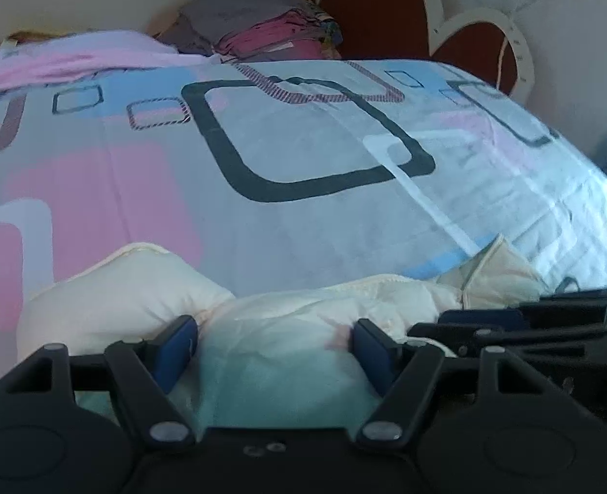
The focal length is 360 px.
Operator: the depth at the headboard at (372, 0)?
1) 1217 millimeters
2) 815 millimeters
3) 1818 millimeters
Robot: 1
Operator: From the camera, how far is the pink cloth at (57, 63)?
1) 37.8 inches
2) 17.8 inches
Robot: 2
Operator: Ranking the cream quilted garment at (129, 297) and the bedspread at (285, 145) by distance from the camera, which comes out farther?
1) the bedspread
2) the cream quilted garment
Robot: 1
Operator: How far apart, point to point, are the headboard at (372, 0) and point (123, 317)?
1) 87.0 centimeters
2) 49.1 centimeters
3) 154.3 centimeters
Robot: 3
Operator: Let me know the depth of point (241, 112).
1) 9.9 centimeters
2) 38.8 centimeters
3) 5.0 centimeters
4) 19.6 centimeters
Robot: 2
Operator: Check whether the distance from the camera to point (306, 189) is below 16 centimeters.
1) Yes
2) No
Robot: 2
